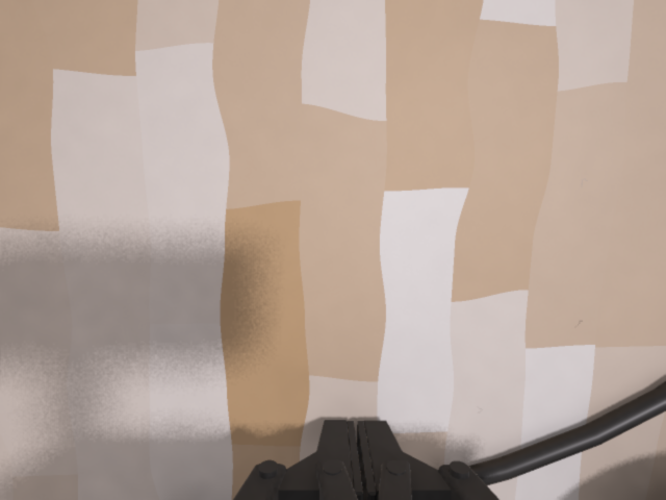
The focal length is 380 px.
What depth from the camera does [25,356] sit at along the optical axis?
110 mm

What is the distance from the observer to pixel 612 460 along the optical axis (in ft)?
0.408

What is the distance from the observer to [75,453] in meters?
0.115

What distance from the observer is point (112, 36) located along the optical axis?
0.324ft

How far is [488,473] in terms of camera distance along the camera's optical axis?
116 mm

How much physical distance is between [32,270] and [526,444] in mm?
159

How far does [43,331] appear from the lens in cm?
10.9

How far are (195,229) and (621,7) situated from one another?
13.4cm

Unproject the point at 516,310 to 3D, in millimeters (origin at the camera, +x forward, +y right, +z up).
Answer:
(115, 56, -19)

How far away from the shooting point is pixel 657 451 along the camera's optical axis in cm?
12.5

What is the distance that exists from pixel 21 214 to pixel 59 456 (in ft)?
0.242

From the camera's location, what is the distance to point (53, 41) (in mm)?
98

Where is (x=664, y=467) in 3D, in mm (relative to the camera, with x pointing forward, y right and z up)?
(126, 111, -72)

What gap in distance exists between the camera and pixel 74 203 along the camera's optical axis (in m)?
0.104

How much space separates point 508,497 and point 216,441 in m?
0.097

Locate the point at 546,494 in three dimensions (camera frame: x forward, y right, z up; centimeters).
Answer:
(12.5, 7.1, -8.1)

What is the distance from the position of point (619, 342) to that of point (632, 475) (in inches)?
1.88
